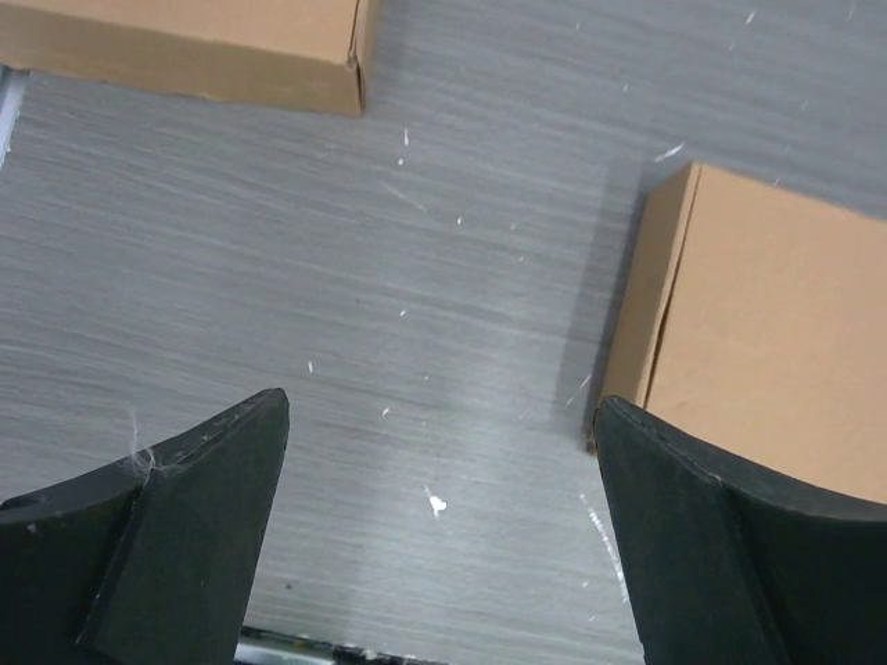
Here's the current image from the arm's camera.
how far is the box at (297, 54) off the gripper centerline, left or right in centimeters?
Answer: 8.2 cm to the left
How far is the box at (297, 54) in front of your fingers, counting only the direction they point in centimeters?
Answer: 23.6 cm
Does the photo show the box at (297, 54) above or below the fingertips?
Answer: above
